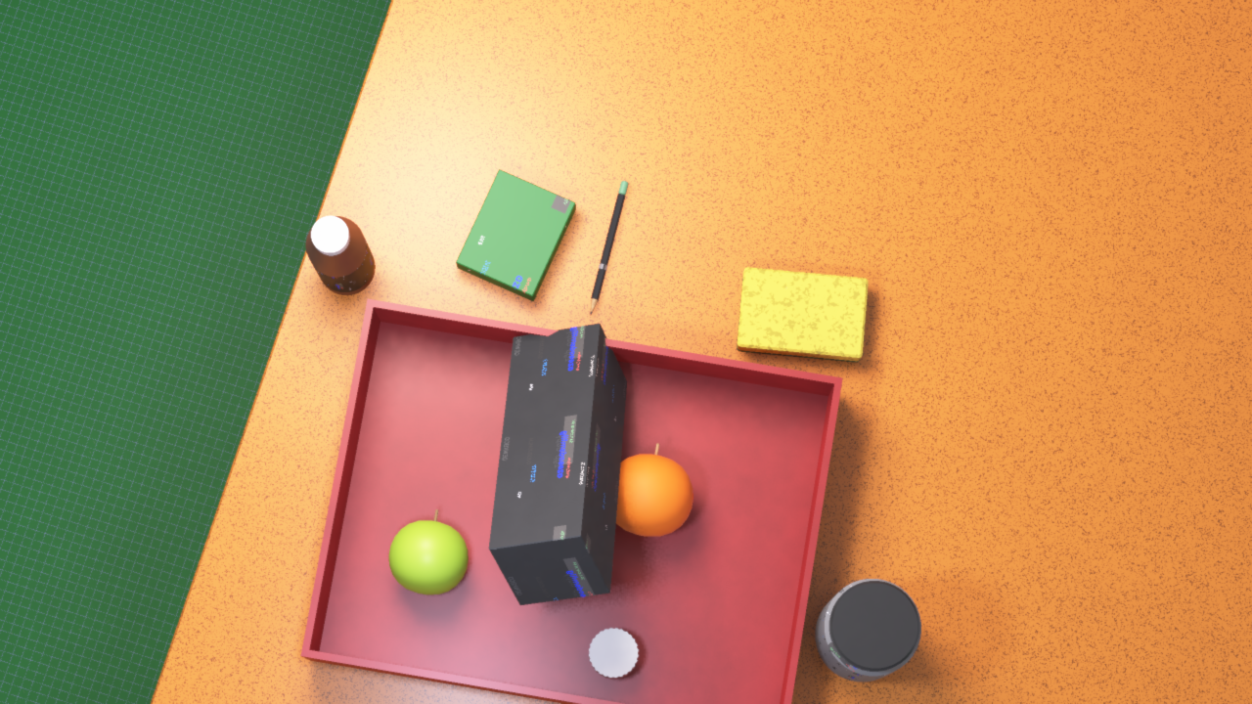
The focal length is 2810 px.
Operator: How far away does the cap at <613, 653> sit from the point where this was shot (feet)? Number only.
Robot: 7.7
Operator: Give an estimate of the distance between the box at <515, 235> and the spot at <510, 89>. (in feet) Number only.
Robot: 0.5
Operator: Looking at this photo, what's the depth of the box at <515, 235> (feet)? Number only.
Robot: 7.9
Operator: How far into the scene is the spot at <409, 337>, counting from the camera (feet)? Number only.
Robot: 7.9
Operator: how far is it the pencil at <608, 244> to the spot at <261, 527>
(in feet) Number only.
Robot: 1.3
